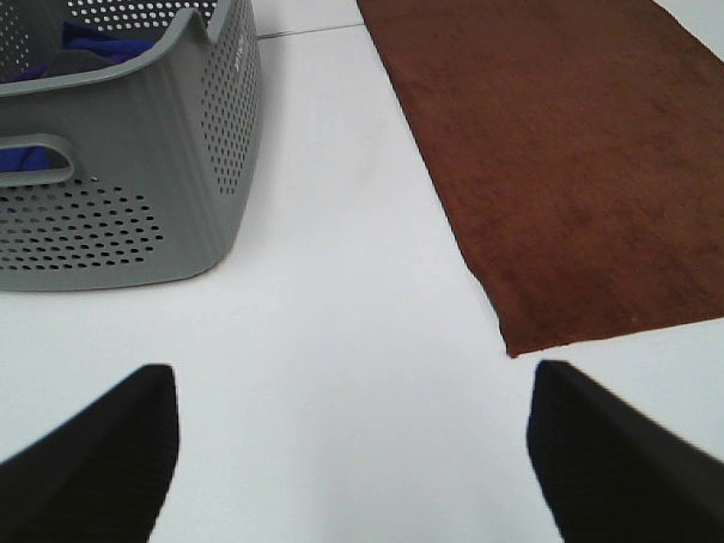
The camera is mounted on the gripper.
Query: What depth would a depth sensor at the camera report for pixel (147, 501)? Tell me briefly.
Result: In this image, the depth of pixel (147, 501) is roughly 0.106 m.
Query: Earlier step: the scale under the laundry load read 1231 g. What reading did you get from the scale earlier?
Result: 1231 g
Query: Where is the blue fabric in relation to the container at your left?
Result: The blue fabric is inside the container.
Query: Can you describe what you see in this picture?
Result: I see a grey perforated plastic basket holding dark blue fabric on a white surface, a flat brown cloth to its right, and two dark shapes at the bottom edge that look like my gripper's fingers.
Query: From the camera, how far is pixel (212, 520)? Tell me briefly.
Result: Measured from the camera, pixel (212, 520) is 0.352 m away.
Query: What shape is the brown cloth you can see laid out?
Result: It looks like a flat rectangle, partly cut off by the edge of the view.
